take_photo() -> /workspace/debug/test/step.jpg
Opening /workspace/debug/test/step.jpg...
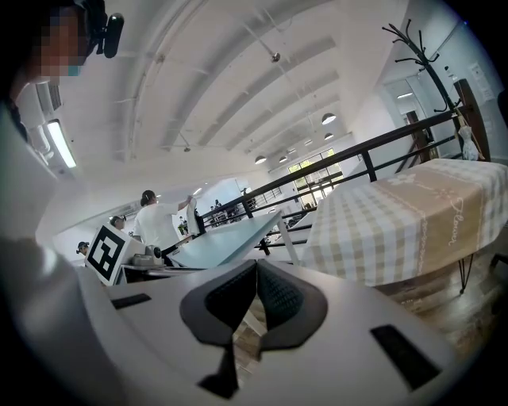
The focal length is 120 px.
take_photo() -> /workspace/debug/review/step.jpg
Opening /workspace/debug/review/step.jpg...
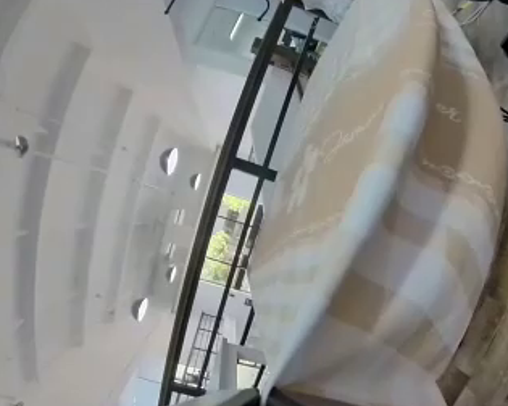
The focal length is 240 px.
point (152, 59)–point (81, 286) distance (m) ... 4.1
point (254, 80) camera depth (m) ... 1.3
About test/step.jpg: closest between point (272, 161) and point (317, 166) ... point (317, 166)
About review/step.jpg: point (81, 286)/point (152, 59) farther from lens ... point (81, 286)
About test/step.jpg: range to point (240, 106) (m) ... 3.0
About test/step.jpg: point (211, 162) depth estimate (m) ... 4.4
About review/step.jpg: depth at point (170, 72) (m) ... 3.7
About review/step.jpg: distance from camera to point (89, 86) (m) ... 3.4
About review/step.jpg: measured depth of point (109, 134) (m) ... 4.3
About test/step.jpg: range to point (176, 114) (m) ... 2.3
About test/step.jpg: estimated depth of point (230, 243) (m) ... 0.7
